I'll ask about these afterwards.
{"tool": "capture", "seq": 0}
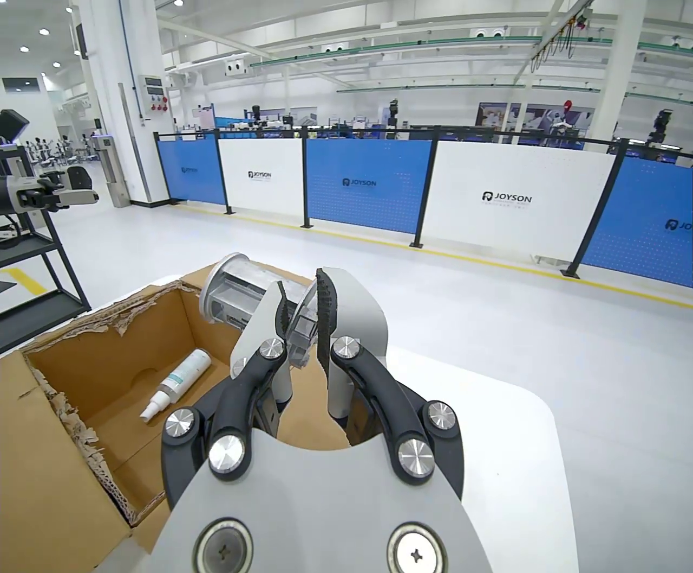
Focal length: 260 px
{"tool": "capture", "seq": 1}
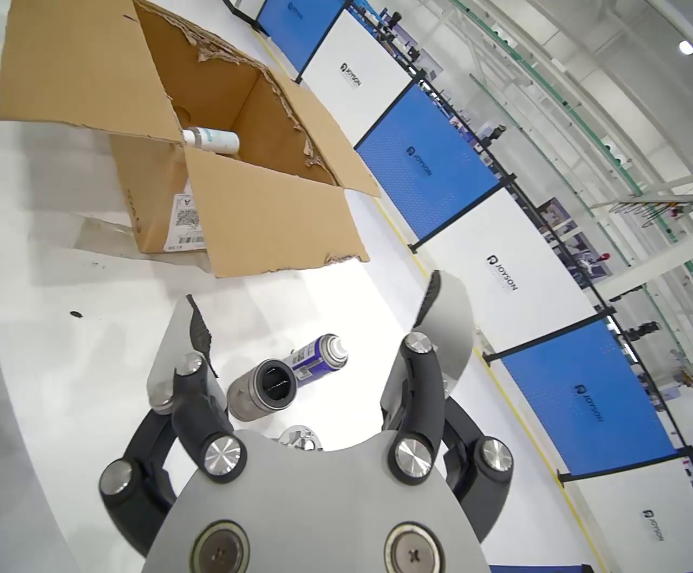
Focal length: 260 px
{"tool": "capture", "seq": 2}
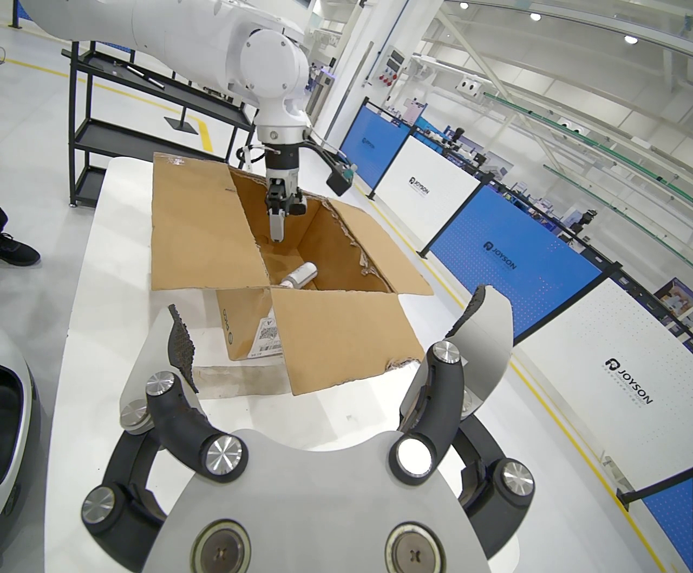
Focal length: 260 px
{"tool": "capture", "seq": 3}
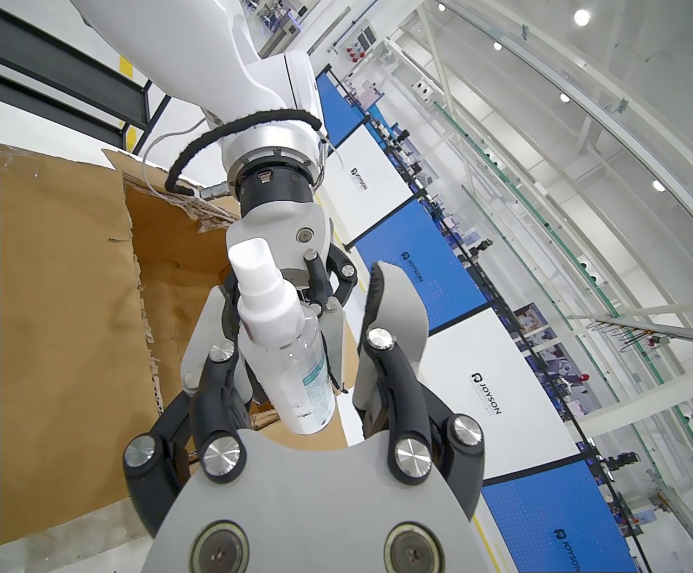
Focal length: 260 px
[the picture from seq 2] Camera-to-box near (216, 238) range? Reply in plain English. About 1.1 ft from the camera.
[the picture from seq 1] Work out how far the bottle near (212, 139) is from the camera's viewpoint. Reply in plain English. Around 1.5 ft.
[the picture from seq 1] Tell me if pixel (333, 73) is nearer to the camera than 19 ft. yes
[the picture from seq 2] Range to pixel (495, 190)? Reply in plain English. Roughly 9.3 ft from the viewpoint.
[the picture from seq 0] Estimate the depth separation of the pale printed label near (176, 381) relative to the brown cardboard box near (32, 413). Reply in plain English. Roughly 0.6 ft.
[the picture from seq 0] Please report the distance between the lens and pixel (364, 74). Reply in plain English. Roughly 16.9 ft.
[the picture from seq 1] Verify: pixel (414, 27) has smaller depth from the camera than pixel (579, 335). no
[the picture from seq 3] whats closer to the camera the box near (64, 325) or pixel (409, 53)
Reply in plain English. The nearer one is the box near (64, 325).
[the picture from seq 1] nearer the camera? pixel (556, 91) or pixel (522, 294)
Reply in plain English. It looks like pixel (522, 294) is nearer.
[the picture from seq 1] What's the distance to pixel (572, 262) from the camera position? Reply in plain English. Maybe 7.3 ft.
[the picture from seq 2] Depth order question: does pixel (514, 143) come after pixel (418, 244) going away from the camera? yes
